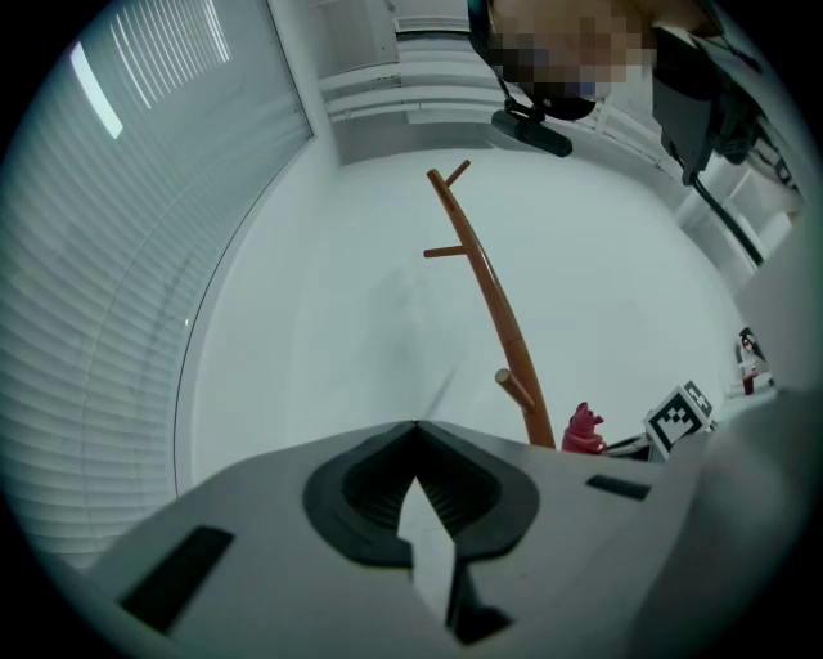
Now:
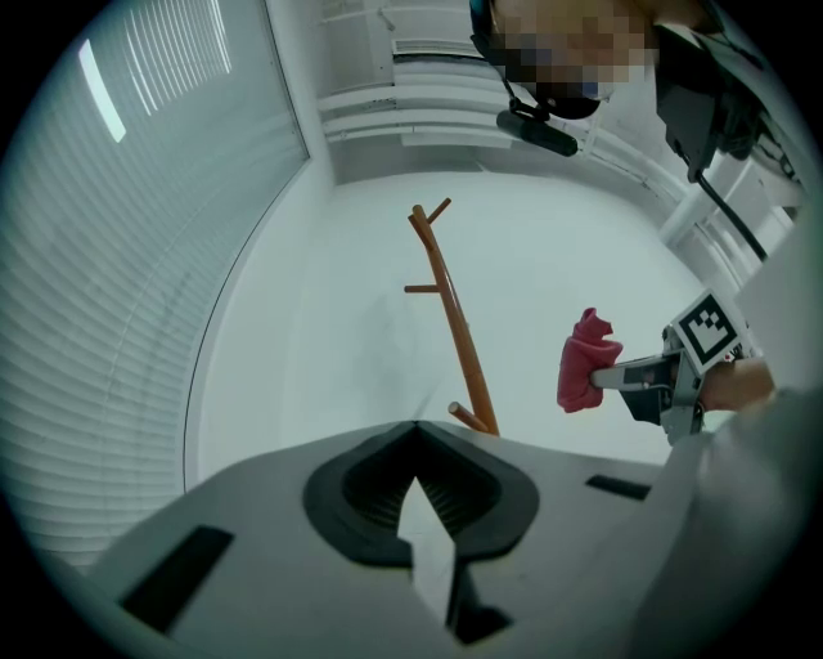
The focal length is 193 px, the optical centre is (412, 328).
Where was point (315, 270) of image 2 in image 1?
[323, 248]
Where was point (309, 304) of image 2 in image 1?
[316, 282]
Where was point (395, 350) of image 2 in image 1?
[412, 327]
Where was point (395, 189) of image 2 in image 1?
[403, 167]
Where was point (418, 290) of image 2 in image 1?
[440, 253]
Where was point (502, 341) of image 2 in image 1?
[527, 316]
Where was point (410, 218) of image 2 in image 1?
[429, 176]
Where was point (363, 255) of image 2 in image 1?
[373, 230]
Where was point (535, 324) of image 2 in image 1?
[560, 299]
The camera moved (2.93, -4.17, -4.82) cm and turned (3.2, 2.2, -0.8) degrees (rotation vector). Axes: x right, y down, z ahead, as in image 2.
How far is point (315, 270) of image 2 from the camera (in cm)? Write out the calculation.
Same point in image 1: (323, 248)
Lens distortion: too large to triangulate
Depth by eye ~ 73.6 cm
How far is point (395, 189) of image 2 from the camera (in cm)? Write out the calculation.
Same point in image 1: (403, 167)
Lens distortion: too large to triangulate
Depth by eye ~ 99.7 cm
